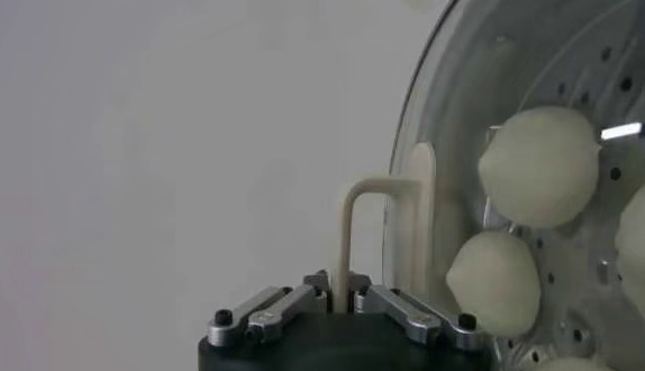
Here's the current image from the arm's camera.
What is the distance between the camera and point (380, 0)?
21.4in

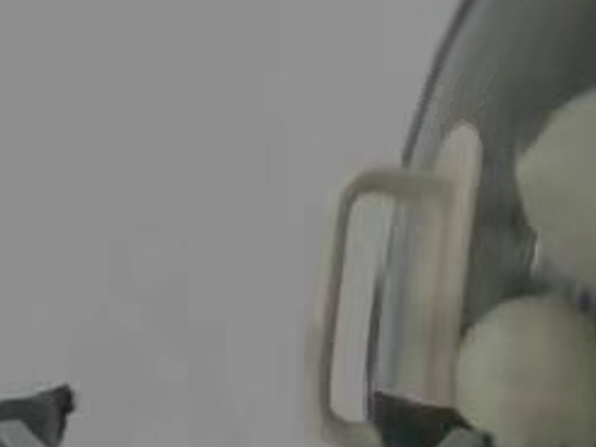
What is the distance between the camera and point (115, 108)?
23.8in

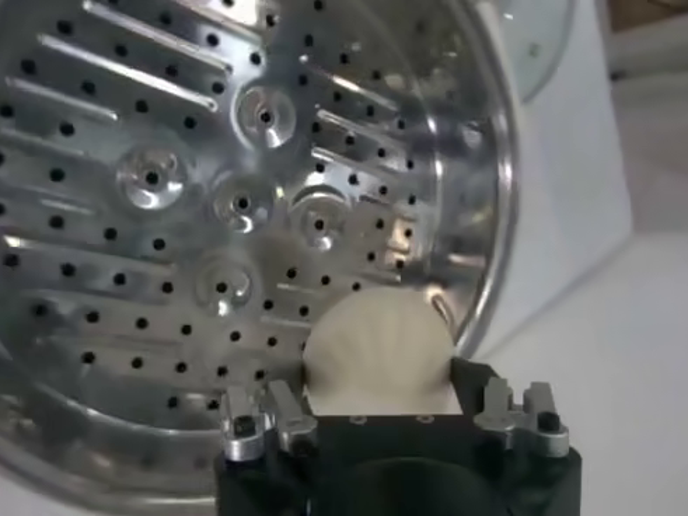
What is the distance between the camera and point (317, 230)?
11.8in

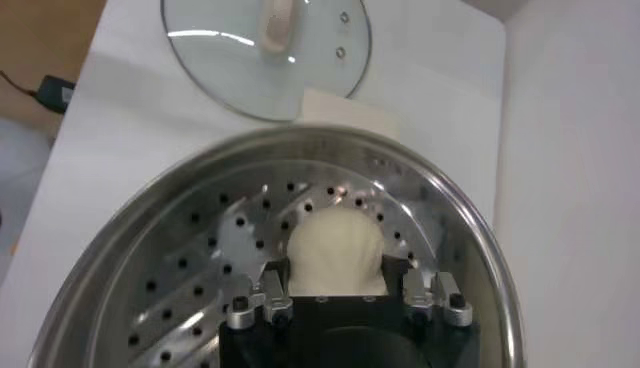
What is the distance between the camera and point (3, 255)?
28.1in

